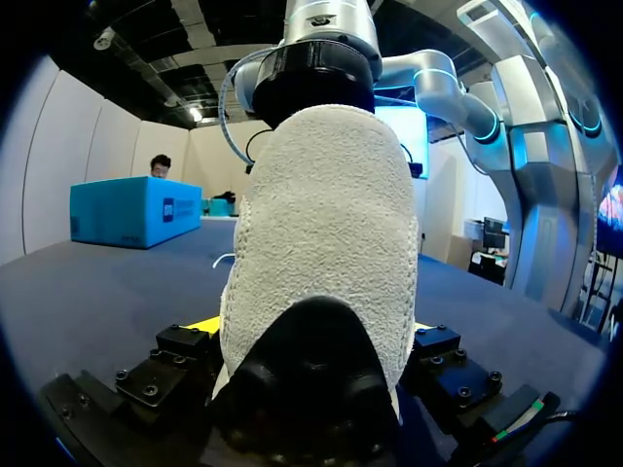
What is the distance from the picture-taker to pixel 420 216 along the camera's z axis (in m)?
2.462

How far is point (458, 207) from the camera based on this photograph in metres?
2.503

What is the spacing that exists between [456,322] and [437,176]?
299.6 centimetres

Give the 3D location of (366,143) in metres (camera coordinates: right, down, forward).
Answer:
(0.020, -0.034, 0.066)

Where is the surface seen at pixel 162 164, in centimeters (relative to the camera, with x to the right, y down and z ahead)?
(-130.6, -65.1, 139.4)

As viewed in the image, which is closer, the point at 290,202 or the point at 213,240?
the point at 290,202

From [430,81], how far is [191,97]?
5.083 metres

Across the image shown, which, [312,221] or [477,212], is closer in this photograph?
[312,221]

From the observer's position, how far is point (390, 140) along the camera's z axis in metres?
0.068

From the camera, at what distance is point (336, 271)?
0.186 ft

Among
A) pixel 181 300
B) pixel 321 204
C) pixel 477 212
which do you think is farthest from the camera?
pixel 477 212

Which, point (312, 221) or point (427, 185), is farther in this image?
point (427, 185)

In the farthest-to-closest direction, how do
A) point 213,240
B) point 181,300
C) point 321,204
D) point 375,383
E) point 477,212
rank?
point 477,212
point 213,240
point 181,300
point 321,204
point 375,383

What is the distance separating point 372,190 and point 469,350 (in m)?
0.160

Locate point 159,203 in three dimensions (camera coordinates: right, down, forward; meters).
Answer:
(-0.318, -0.073, 0.346)

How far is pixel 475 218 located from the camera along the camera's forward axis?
7.237 ft

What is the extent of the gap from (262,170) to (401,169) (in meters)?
0.050

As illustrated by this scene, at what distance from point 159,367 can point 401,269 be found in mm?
86

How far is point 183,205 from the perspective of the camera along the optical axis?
48.7 cm

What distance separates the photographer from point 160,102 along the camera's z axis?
292.2 centimetres

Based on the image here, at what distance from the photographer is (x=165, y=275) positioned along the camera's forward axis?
8.47 inches

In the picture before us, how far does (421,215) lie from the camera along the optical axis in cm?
246.4

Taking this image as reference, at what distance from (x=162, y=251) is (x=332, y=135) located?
0.381 meters
